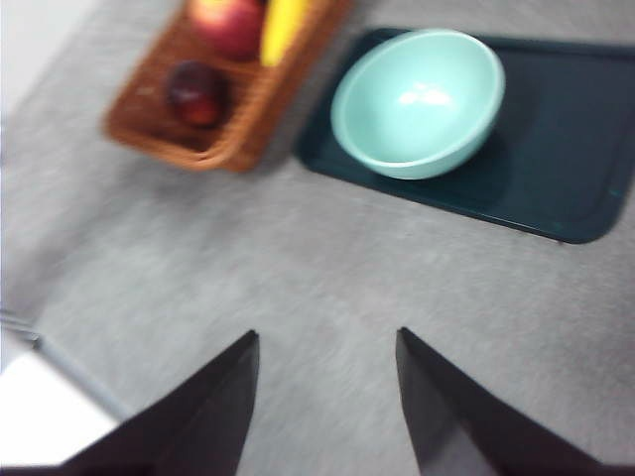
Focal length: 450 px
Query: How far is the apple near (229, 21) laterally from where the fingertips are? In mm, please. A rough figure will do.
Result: Left: 96 mm.
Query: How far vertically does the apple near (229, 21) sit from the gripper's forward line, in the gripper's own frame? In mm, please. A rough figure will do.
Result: Up: 111 mm.
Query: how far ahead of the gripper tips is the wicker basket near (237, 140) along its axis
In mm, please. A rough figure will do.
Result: 283 mm.
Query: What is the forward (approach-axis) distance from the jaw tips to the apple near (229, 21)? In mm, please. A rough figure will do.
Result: 394 mm.
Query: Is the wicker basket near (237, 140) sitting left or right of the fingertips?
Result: Left.
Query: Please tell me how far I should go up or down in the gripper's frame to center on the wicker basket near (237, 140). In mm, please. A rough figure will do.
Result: Up: 10 mm.
